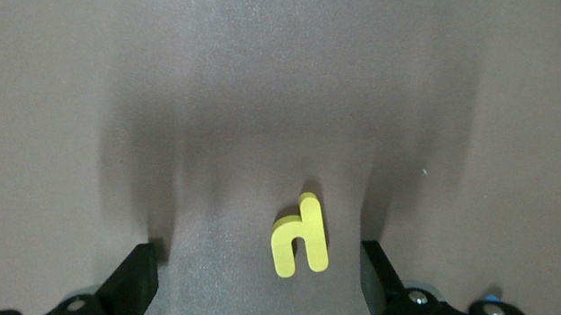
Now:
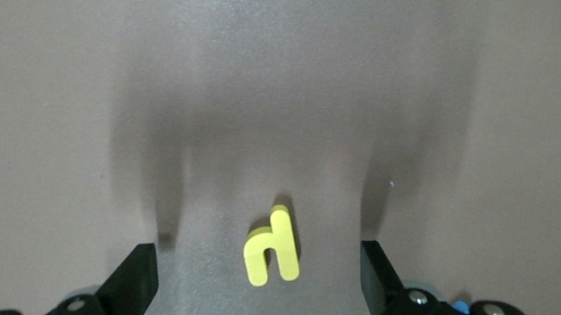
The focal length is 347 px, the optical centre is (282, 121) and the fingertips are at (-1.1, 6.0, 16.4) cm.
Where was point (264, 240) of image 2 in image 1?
[293, 229]
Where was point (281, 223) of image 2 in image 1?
[312, 211]
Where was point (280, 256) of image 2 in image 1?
[309, 246]
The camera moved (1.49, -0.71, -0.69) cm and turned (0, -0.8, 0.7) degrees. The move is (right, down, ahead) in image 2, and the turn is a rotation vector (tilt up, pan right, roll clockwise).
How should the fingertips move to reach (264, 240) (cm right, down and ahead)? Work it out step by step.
In image 1: (293, 229)
Lens distortion: small
Without the rotation = (293, 229) rotated by (0, 0.8, -0.7) degrees = (299, 229)
Disparity in x = 299 - 264 = 35 px
Pixels from centre = 299 - 282 = 17 px
Depth = (focal length × move right - pixels from centre × move ahead) / disparity = (347 × 1.49 - 17 × (-0.69)) / 35 = (517.03 - (-11.73)) / 35 = 528.76 / 35 = 15.1 cm
Right of the camera = (x - centre x) × depth / focal length = (264 - 282) × 15.1 / 347 = -0.8 cm
Down from the camera = (y - centre y) × depth / focal length = (240 - 121) × 15.1 / 347 = 5.2 cm
From the fingertips = (right, down, depth) - fingertips = (-0.8, 5.2, 15.1) - (-1.1, 6.0, 16.4) = (0.3, -0.8, -1.3) cm
Would closing now pinch that exact spot? yes
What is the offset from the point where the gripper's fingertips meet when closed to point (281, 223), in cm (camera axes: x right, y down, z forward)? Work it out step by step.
In image 1: (312, 211)
Lens distortion: small
Without the rotation = (312, 211) rotated by (0, 0.8, -0.7) degrees = (318, 211)
Disparity in x = 318 - 281 = 37 px
Pixels from centre = 318 - 282 = 36 px
Depth = (focal length × move right - pixels from centre × move ahead) / disparity = (347 × 1.49 - 36 × (-0.69)) / 37 = (517.03 - (-24.84)) / 37 = 541.87 / 37 = 14.6 cm
Right of the camera = (x - centre x) × depth / focal length = (281 - 282) × 14.6 / 347 = 0.0 cm
Down from the camera = (y - centre y) × depth / focal length = (223 - 121) × 14.6 / 347 = 4.3 cm
From the fingertips = (right, down, depth) - fingertips = (0.0, 4.3, 14.6) - (-1.1, 6.0, 16.4) = (1.1, -1.7, -1.8) cm
Would closing now pinch that exact spot? no
